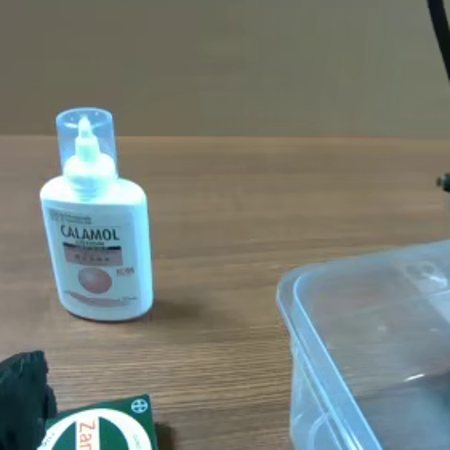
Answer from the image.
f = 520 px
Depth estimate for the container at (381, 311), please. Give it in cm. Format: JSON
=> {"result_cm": 29.0}
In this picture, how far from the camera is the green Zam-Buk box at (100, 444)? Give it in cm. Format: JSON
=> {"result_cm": 23.7}
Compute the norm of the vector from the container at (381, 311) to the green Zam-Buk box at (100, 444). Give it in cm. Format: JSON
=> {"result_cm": 15.5}
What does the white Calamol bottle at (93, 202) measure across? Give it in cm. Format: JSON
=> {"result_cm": 6.0}
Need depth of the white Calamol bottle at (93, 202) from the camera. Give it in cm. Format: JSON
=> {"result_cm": 29.5}
